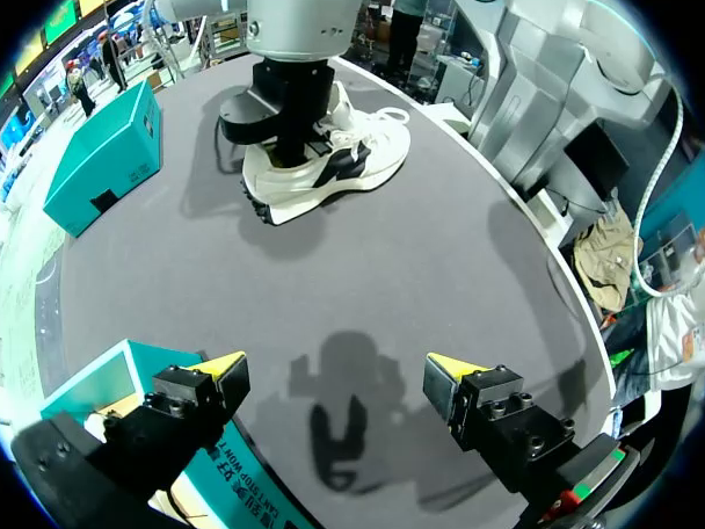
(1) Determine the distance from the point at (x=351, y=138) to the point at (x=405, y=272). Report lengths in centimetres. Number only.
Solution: 19.6
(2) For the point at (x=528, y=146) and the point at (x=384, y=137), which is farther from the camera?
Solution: point at (x=528, y=146)
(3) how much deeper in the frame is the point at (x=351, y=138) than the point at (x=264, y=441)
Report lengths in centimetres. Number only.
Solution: 7.2
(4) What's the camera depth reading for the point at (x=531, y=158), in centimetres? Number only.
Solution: 58.7
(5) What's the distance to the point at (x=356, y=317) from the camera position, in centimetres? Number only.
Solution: 30.1
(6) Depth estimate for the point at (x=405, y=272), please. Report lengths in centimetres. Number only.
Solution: 33.3
